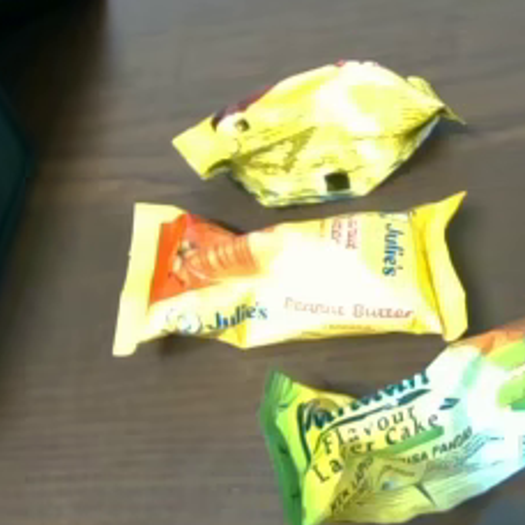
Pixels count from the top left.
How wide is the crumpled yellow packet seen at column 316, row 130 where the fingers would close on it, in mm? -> 52 mm
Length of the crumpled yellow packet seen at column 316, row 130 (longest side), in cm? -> 8.6 cm
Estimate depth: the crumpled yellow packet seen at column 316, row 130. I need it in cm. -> 29.4 cm
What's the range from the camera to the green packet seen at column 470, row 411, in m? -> 0.205 m
